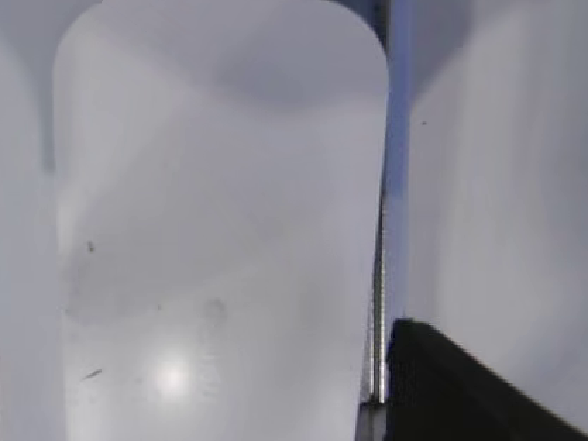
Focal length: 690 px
Q: How far should the hand move laterally to line up with the eraser at pixel (219, 276)? [metres]
A: right: 0.007 m
Q: Forward gap along the gripper's pointing direction between gripper tips and the eraser at pixel (219, 276)?
(A) 0.058 m
(B) 0.027 m
A: B
